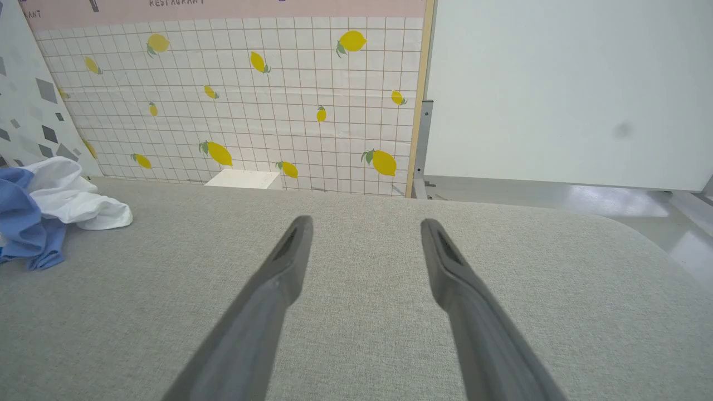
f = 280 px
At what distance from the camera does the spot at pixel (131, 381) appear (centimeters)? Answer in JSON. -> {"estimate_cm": 19.3}
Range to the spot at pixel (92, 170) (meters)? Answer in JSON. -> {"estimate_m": 1.071}
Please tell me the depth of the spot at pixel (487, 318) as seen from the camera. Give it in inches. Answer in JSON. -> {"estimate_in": 2.6}
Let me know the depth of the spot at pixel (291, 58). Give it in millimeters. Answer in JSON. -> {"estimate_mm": 770}
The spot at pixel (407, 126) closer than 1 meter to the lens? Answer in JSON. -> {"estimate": true}
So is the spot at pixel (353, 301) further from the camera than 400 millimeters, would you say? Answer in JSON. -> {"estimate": false}
